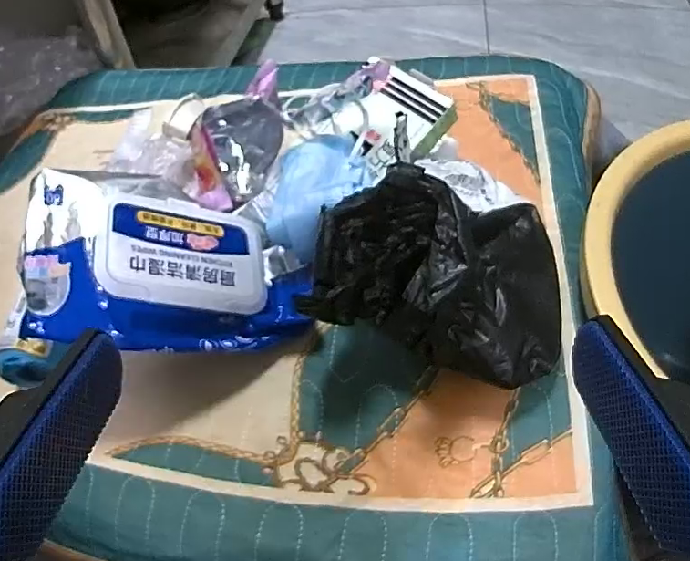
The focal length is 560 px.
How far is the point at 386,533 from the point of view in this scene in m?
0.236

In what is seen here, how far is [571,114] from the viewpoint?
0.397 meters

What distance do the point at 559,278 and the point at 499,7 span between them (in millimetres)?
843

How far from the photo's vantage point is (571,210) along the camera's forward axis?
1.080 ft

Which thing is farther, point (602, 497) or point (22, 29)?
point (22, 29)

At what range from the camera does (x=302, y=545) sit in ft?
0.777

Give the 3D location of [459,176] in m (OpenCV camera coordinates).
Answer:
(0.058, -0.051, 0.274)

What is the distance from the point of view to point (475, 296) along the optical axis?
25.0 cm

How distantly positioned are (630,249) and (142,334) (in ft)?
1.036

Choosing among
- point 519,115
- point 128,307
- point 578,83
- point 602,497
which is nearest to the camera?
point 602,497

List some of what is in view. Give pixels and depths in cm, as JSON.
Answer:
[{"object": "black bag", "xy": [444, 272], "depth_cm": 22.1}, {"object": "cushion", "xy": [348, 492], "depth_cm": 25.2}]

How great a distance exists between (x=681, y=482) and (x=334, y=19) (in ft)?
3.499

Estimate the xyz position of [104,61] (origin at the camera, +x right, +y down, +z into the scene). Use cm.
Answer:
(-25.7, -22.1, 51.9)

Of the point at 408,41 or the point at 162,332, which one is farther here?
the point at 408,41

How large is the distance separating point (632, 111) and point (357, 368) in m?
0.656

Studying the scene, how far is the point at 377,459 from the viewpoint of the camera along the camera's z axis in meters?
0.260

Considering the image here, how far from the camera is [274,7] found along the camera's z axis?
100.3cm

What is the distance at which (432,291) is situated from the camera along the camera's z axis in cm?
22.2
